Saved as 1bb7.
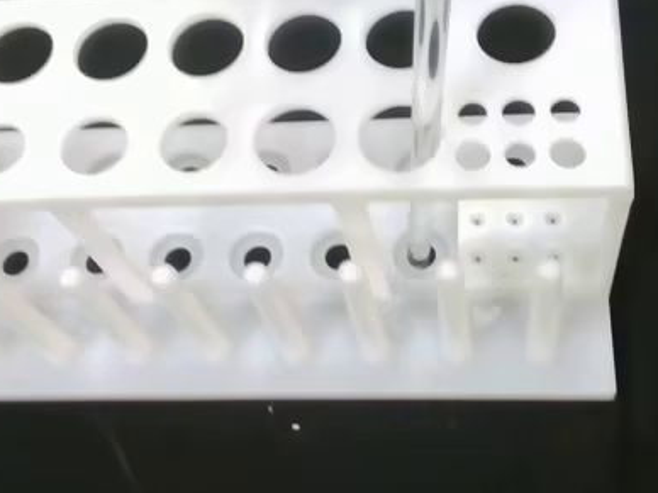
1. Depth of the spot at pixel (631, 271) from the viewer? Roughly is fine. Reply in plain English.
Depth: 34 cm.
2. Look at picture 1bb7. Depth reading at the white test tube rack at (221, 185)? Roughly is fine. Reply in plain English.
Approximately 28 cm.
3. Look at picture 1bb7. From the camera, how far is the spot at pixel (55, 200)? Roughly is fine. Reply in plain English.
Depth: 28 cm.
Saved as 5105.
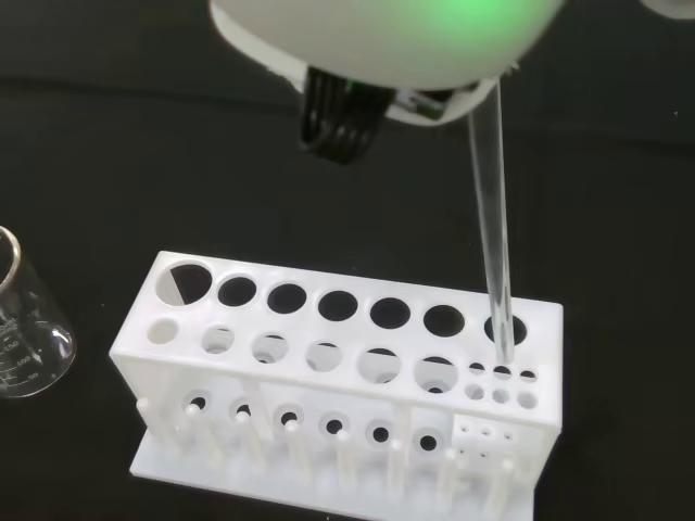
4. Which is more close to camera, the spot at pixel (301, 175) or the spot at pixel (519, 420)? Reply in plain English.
The spot at pixel (519, 420) is in front.
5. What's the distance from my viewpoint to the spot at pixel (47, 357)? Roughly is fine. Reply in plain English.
The spot at pixel (47, 357) sits about 42 cm away.
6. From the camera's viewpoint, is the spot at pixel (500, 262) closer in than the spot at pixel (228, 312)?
yes
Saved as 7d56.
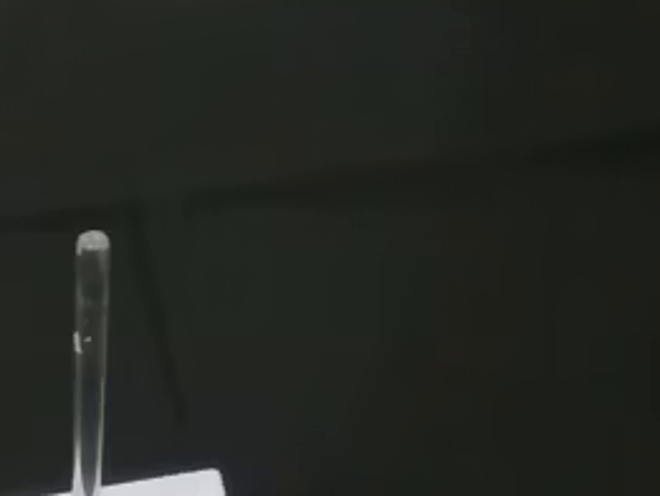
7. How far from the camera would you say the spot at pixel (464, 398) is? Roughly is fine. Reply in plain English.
It's 68 cm away.
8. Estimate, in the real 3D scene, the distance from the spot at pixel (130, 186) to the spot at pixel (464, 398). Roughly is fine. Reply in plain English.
My estimate is 21 cm.
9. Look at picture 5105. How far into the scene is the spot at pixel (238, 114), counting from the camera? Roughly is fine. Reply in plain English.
About 60 cm from the camera.
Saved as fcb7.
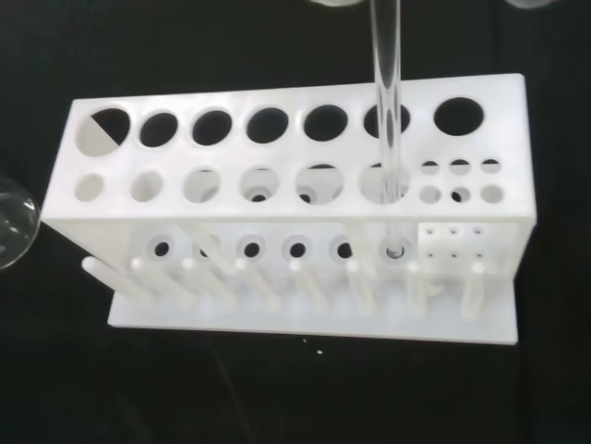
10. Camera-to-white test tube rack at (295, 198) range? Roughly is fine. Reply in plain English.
Close to 25 cm.
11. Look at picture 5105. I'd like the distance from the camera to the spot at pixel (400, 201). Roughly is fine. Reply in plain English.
Roughly 53 cm from the viewpoint.
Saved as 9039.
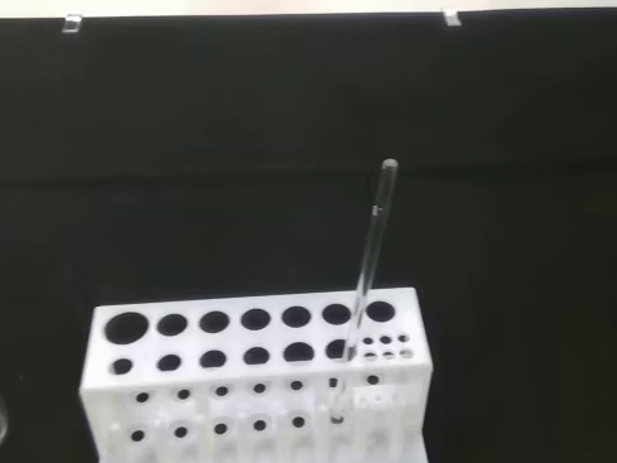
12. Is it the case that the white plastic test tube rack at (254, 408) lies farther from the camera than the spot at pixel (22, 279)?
no
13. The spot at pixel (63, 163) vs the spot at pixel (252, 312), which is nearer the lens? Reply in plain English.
The spot at pixel (252, 312) is in front.
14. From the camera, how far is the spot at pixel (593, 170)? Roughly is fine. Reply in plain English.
The depth is 82 cm.
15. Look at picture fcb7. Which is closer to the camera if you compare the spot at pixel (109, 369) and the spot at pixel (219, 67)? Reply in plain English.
It's the spot at pixel (109, 369).
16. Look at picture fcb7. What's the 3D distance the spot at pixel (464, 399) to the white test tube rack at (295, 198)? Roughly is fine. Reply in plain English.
Looks like 13 cm.
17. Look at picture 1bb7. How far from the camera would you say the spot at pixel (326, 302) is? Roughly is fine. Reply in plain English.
Depth: 35 cm.
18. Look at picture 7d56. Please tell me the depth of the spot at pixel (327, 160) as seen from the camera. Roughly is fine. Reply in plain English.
80 cm.
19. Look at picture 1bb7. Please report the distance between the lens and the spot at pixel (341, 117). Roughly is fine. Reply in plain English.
The camera is 28 cm from the spot at pixel (341, 117).
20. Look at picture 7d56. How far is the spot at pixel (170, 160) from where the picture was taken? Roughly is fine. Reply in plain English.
Maybe 79 cm.
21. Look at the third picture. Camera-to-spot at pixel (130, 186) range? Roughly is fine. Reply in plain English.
77 cm or so.
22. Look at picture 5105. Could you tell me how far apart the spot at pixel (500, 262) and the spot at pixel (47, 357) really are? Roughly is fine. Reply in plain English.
Around 31 cm, point to point.
